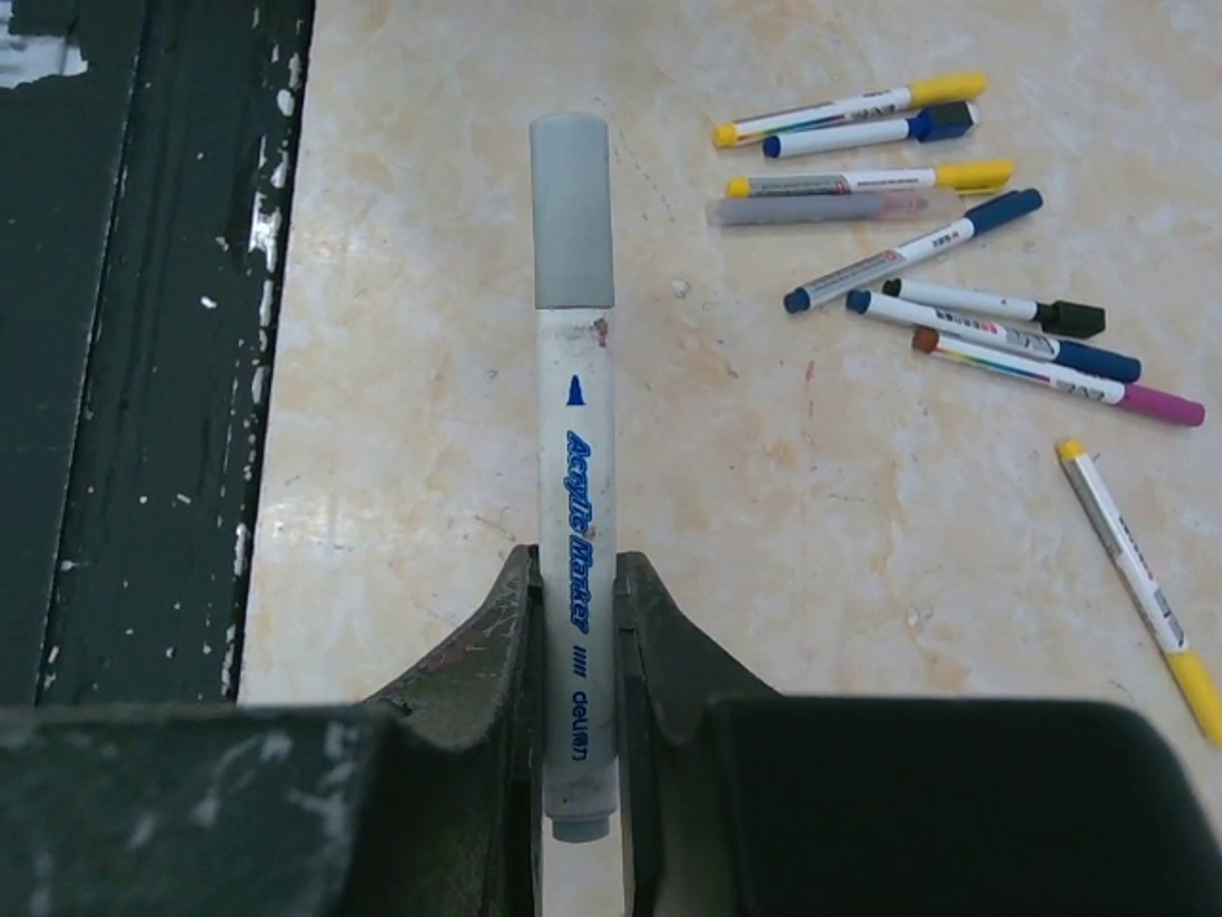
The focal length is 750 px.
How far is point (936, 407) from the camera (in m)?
0.333
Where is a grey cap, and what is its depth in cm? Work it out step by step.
Location: (569, 170)
Edges: (568, 113), (575, 306)
Size in the image = sqrt((575 - 568)^2 + (306 - 113)^2) = 193 px
True size ≈ 3.0 cm
Distance = focal length * true size / size in the image = 750 * 3.0 / 193 = 11.7 cm
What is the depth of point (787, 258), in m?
0.338
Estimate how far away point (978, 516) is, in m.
0.326
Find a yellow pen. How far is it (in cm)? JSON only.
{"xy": [986, 176], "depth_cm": 35.1}
